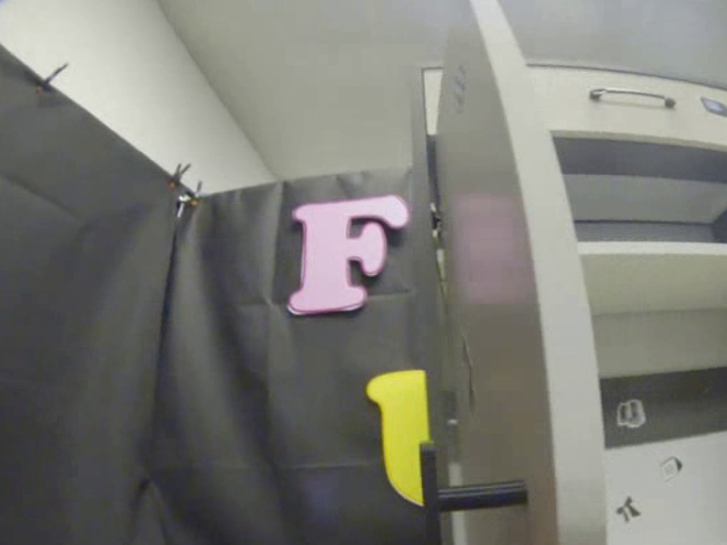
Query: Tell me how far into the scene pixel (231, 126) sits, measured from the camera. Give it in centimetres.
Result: 210.0 cm
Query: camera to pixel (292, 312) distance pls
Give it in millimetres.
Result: 926 mm
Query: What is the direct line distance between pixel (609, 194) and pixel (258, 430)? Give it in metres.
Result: 0.828 m
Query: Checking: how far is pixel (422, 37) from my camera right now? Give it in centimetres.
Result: 165.5 cm
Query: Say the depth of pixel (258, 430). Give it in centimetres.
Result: 81.3 cm
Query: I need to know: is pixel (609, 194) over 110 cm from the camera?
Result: No
